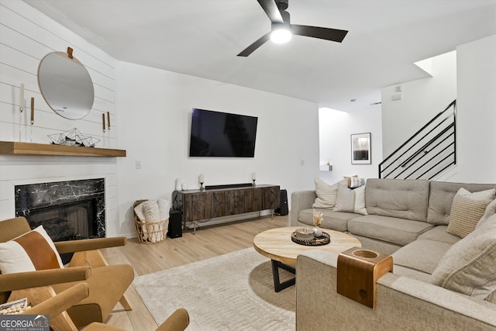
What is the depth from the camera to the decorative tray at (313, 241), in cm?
215.0
